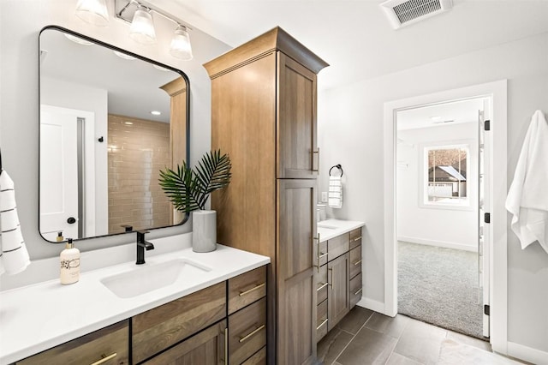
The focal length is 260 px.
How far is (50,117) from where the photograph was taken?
1.25 meters

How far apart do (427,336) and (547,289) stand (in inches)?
37.5

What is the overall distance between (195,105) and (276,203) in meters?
0.96

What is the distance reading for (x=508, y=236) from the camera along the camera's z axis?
81.5 inches

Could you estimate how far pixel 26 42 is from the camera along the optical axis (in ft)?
3.88

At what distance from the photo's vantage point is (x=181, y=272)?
1.50 metres

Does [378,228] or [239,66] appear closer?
[239,66]

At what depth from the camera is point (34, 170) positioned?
1204mm

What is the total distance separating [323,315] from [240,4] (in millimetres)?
2372

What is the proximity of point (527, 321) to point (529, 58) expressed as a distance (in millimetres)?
2016

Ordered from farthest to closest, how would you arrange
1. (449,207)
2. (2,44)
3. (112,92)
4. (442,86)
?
(449,207) → (442,86) → (112,92) → (2,44)

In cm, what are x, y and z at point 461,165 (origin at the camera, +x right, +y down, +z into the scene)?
(382, -34, 530)

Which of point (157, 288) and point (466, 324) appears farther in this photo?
point (466, 324)

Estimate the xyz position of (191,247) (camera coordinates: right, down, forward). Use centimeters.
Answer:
(-57, 45, 180)

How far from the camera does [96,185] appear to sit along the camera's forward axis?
1404 millimetres

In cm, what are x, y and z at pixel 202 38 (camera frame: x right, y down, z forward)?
(-53, -106, 192)

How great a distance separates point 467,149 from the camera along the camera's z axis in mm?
5164

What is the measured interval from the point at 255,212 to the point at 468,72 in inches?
87.6

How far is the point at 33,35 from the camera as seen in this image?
3.95 ft

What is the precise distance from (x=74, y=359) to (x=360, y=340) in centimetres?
214

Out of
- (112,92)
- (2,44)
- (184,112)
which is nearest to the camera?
(2,44)

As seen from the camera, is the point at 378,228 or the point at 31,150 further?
the point at 378,228

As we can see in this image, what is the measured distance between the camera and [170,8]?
167 cm
